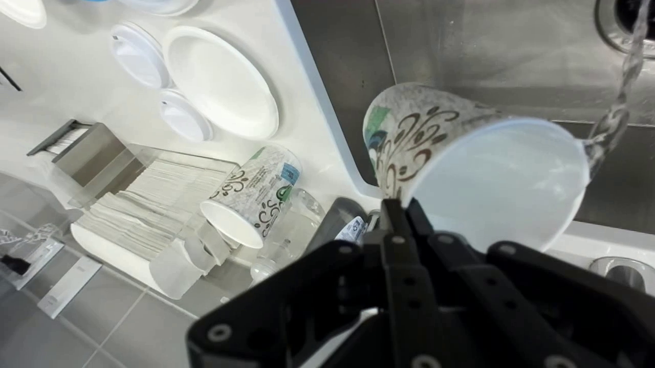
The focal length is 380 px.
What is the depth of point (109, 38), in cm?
46.9
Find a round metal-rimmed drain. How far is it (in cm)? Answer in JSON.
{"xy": [617, 27], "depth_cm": 35.8}
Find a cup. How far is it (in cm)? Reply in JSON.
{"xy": [242, 208], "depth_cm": 41.3}
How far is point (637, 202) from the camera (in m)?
0.48
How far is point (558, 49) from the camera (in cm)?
39.7
